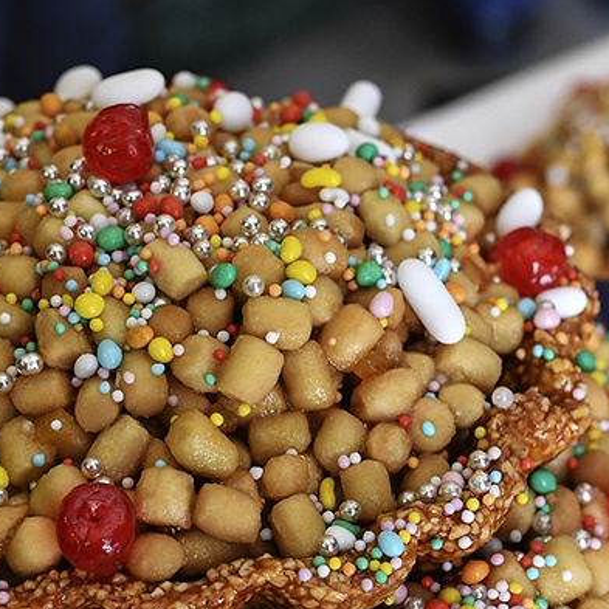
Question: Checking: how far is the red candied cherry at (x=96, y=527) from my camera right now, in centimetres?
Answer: 58.3

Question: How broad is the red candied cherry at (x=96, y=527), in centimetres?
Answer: 2.1

